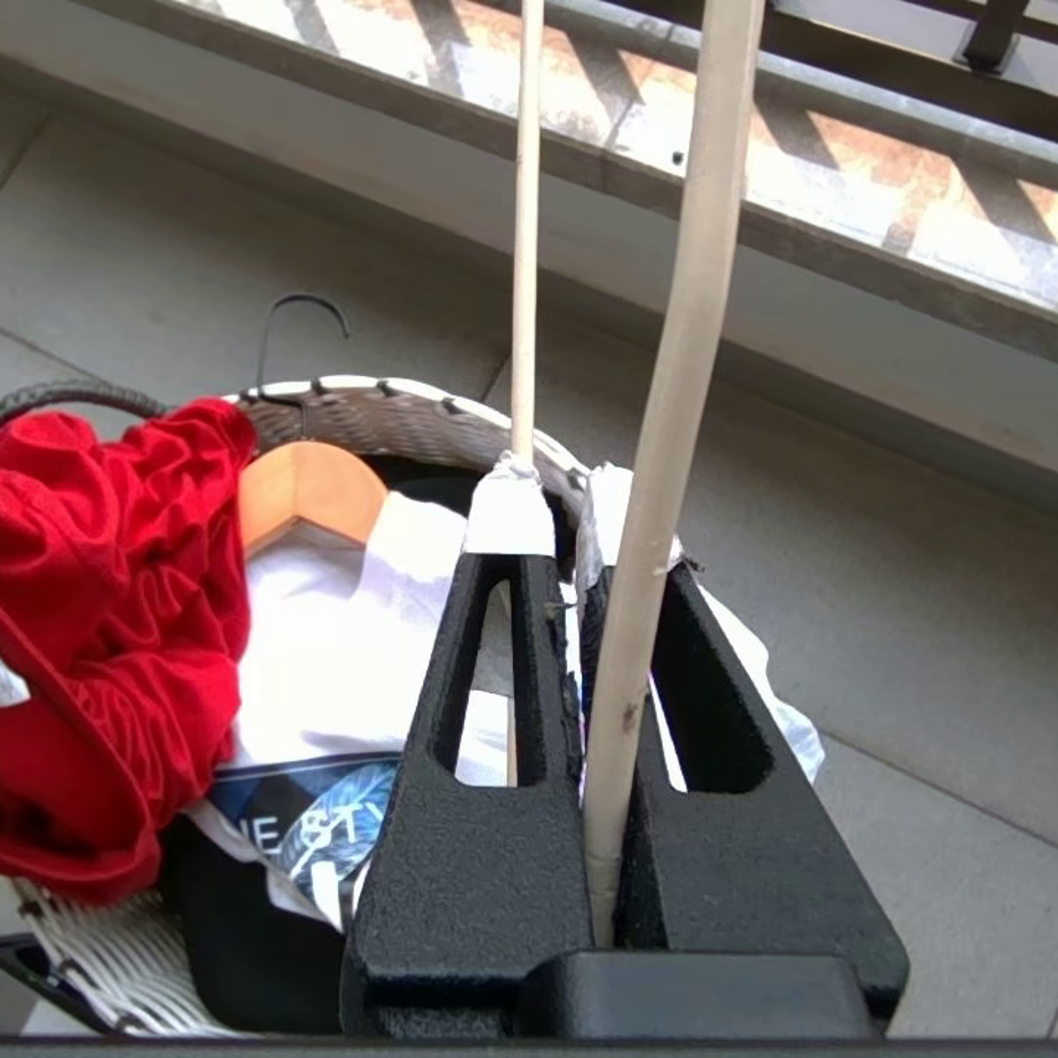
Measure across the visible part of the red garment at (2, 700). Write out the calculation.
True span ~ 19.7 cm
Edge pixels: (2, 871), (4, 427)
Apparent span = sqrt((4 - 2)**2 + (871 - 427)**2) = 444 px
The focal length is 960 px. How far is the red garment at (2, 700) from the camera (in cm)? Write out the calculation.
Distance = focal length * true span / apparent span = 960 * 19.7 / 444 = 42.6 cm
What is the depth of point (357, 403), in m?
0.507
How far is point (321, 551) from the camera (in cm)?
50.1
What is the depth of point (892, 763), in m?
0.715
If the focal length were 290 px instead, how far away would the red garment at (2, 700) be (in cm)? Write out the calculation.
Distance = focal length * true span / apparent span = 290 * 19.7 / 444 = 12.9 cm
